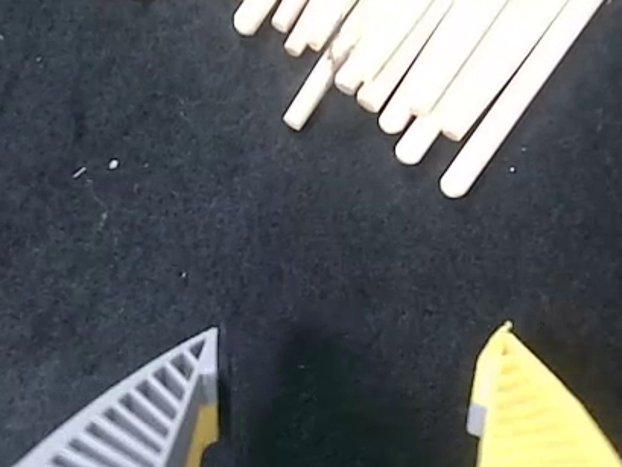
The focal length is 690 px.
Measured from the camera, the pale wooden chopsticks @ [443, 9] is 0.15m away.
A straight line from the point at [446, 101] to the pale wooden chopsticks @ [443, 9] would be 0.02m long.
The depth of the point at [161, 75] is 0.16m.
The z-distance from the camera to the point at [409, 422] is 0.14m.
